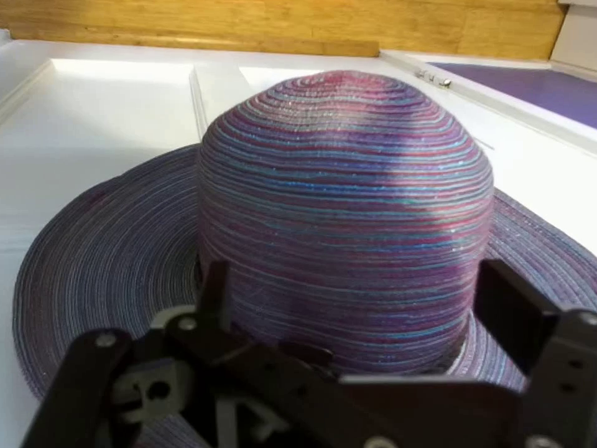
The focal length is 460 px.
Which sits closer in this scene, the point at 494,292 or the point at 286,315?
the point at 494,292

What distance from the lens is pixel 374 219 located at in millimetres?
197

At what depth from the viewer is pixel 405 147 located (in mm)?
206

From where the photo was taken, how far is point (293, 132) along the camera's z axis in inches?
8.30

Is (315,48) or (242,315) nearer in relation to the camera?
(242,315)

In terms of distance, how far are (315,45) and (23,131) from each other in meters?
0.904

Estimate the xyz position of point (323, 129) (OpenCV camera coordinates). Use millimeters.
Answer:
(11, -43, 208)

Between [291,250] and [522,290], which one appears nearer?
[522,290]

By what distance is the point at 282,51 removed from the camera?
126.4 cm

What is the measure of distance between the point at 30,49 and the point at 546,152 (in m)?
1.036

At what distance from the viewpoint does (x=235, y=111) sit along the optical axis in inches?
9.44

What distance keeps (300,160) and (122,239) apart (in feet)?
0.497

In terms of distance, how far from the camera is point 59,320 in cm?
22.1

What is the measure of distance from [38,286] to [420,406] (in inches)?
8.61

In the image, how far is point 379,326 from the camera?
206 mm

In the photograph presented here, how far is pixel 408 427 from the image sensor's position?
84mm

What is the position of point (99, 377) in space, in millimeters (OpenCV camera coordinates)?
(-41, 32, 91)
